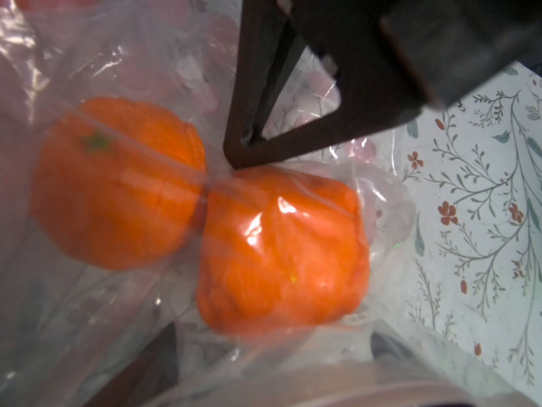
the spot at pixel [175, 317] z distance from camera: 114 mm
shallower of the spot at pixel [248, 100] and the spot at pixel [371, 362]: the spot at pixel [248, 100]
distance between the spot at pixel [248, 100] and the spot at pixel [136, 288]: 99 mm
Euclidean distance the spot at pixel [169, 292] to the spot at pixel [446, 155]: 234 mm
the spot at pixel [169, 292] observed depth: 116 mm
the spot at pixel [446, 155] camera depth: 196 mm
